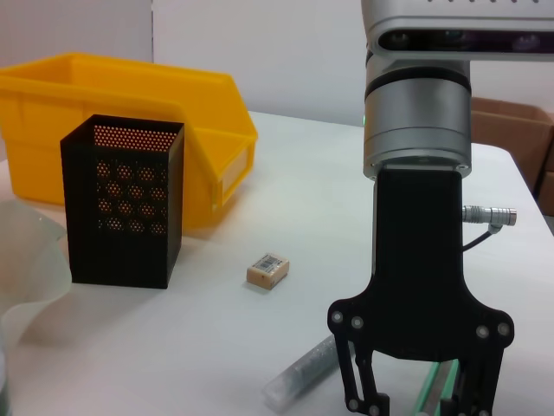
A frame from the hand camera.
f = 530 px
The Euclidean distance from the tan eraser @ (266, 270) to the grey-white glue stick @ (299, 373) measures 0.112 m.
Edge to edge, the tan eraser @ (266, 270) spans 0.033 m.
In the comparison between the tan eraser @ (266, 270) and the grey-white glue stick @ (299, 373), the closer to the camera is the grey-white glue stick.
